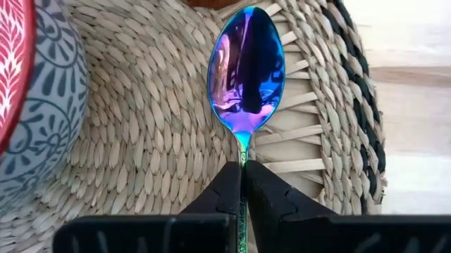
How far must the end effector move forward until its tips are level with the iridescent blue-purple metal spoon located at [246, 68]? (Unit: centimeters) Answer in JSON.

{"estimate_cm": 0.9}

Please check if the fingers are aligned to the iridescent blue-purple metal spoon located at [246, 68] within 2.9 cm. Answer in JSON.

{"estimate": false}

